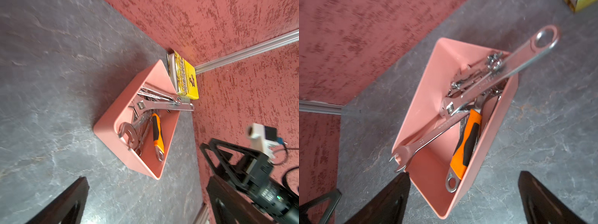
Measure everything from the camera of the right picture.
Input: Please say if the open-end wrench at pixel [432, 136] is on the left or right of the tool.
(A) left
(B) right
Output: (A) left
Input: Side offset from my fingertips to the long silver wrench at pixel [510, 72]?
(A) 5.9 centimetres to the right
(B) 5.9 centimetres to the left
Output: (A) 5.9 centimetres to the right
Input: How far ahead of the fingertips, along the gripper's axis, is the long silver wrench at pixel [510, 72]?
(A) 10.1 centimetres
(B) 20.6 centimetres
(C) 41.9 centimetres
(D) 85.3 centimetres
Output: (A) 10.1 centimetres
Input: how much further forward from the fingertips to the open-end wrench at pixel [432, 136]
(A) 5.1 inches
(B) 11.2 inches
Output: (A) 5.1 inches
